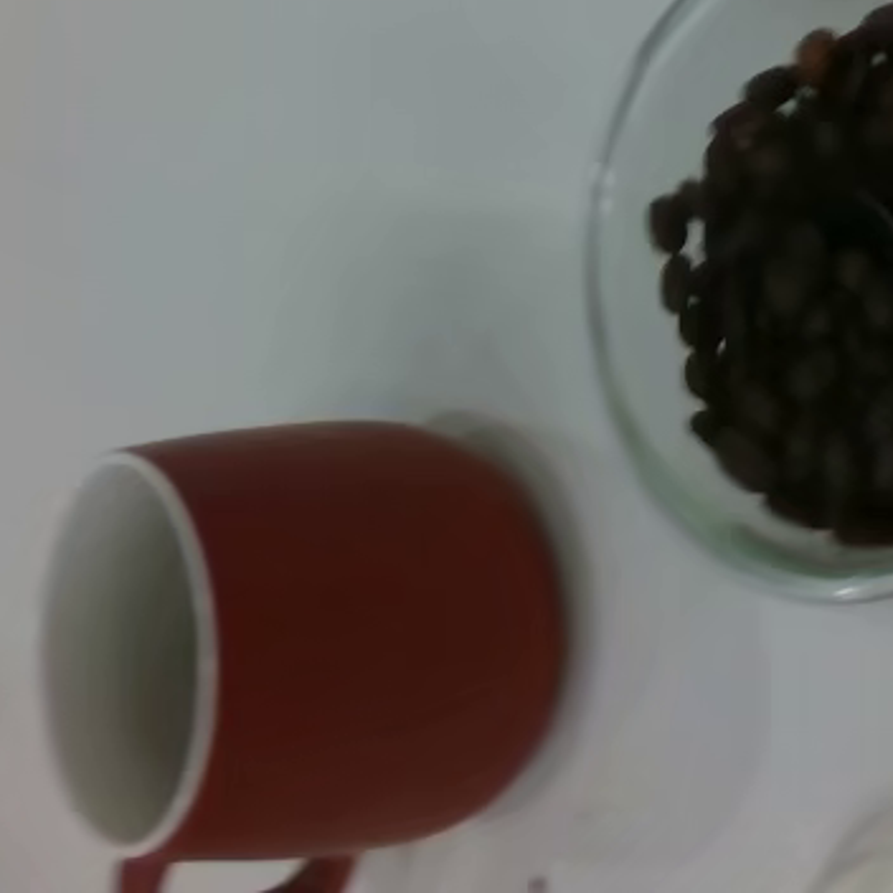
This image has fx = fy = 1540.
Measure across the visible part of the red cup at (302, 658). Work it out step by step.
Physical size ≈ 11.2 cm
Endpoints: (41, 658), (561, 658)
Size in the image = 561 - 41 = 520 px
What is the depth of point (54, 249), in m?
0.555
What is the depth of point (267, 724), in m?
0.286
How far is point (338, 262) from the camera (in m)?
0.420
